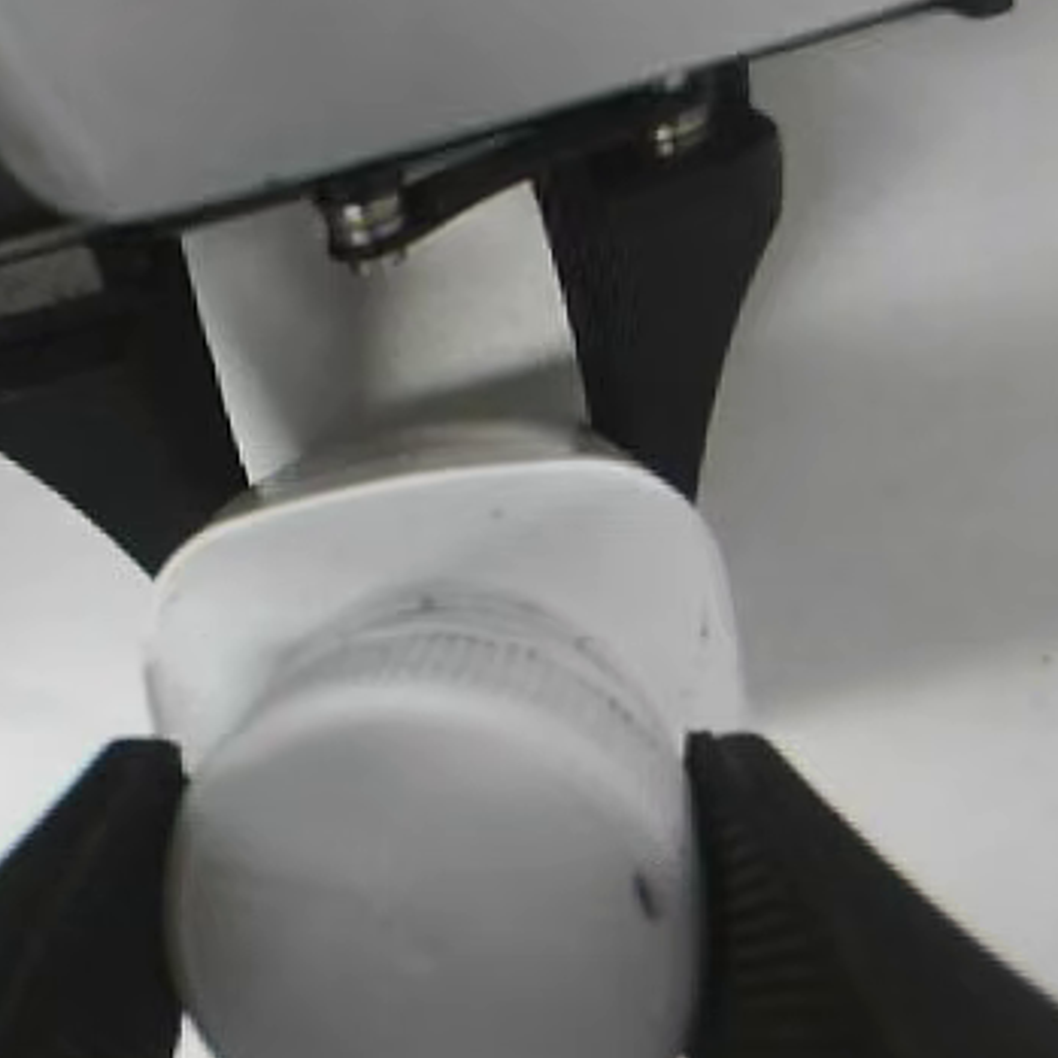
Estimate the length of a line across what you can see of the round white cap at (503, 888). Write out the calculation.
True size ~ 3.4 cm
Endpoints: (171, 888), (695, 888)
Apparent size = 695 - 171 = 524 px
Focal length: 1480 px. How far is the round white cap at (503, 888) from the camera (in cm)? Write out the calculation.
Depth = focal length * true size / apparent size = 1480 * 3.4 / 524 = 9.6 cm
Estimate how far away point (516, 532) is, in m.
0.115
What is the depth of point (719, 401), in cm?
22.4
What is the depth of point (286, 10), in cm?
7.9
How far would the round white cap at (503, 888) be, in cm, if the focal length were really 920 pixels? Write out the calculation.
Depth = focal length * true size / apparent size = 920 * 3.4 / 524 = 6.0 cm
